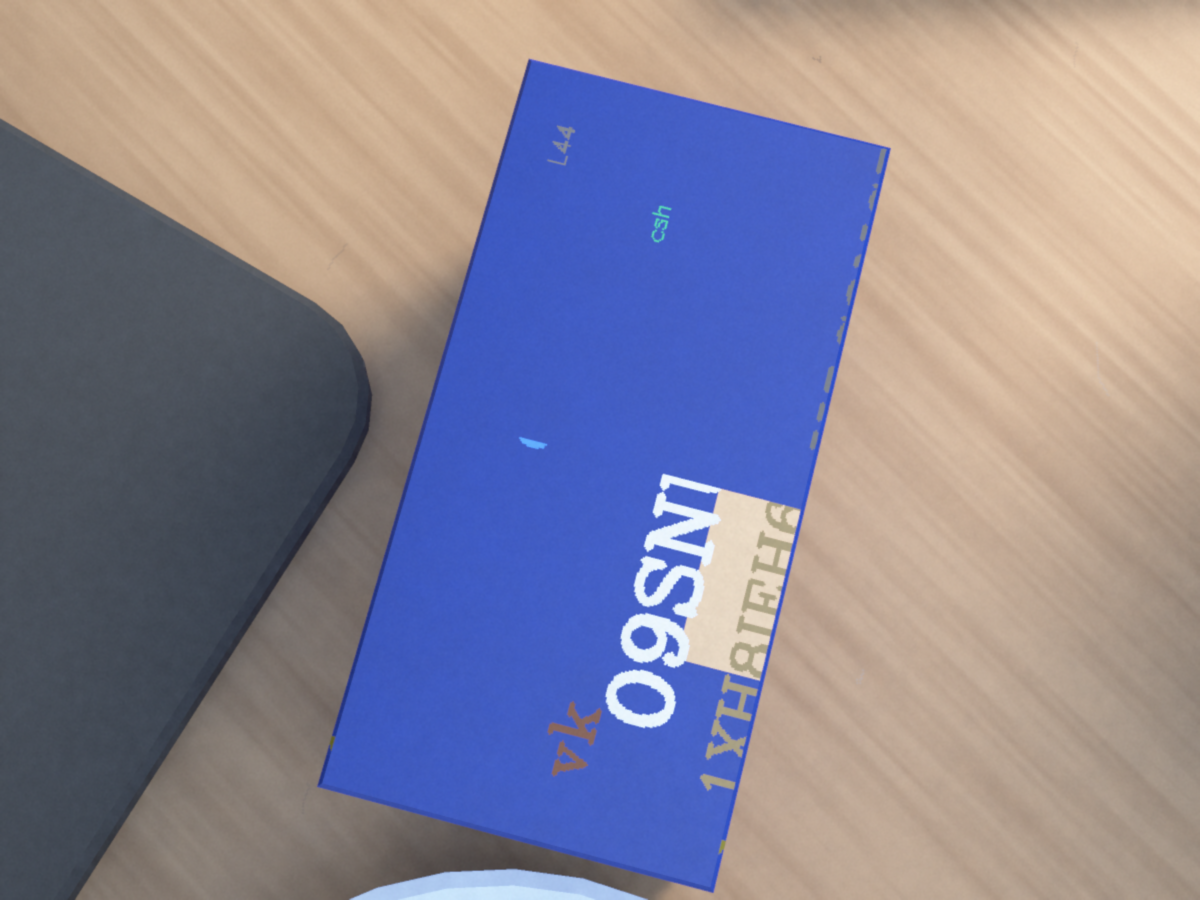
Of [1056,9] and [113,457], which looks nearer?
[113,457]

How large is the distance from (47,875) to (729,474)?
0.168 m

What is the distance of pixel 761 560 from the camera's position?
0.922 ft

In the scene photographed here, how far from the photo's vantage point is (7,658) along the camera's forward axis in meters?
0.348

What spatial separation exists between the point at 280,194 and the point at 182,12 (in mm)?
52

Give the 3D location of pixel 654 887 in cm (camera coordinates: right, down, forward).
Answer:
(1.2, 9.2, 34.9)

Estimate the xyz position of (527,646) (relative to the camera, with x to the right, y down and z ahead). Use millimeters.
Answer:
(-12, 33, 278)

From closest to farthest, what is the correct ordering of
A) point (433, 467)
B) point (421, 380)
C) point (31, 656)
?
point (433, 467) < point (31, 656) < point (421, 380)

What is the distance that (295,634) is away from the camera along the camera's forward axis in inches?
14.14

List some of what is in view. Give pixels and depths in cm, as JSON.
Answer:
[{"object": "box", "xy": [611, 477], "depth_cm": 28.4}]

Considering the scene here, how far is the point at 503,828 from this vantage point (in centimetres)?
27.1

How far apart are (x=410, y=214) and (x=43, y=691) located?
0.433 feet

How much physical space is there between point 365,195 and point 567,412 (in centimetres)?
11.8

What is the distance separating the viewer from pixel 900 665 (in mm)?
359

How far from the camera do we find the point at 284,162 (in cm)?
38.2

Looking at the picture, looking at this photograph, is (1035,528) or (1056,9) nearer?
(1035,528)

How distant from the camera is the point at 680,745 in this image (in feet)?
0.900

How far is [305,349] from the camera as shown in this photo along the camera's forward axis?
0.362 metres
